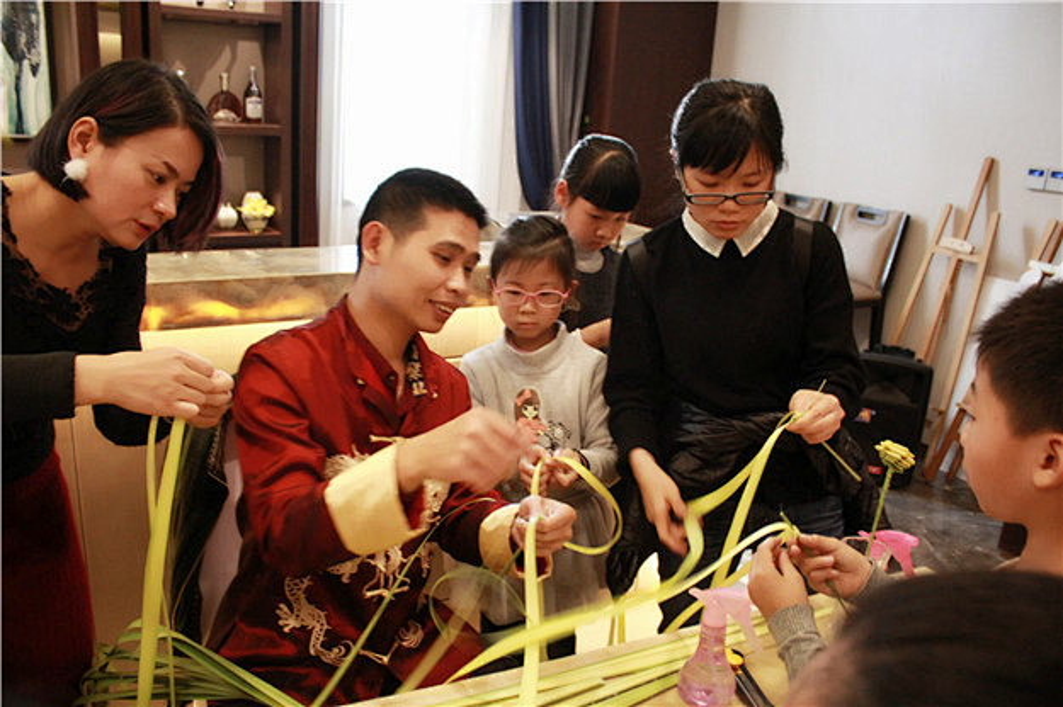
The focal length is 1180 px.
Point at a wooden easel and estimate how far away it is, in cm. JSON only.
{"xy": [946, 289], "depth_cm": 445.7}
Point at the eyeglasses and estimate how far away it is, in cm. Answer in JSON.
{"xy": [728, 196], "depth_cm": 190.3}
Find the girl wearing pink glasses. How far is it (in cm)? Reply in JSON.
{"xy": [550, 403], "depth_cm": 216.6}
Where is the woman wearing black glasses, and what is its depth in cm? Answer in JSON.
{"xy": [728, 335], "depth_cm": 196.2}
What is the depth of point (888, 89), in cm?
468.7
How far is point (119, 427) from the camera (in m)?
1.825
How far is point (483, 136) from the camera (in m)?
5.319
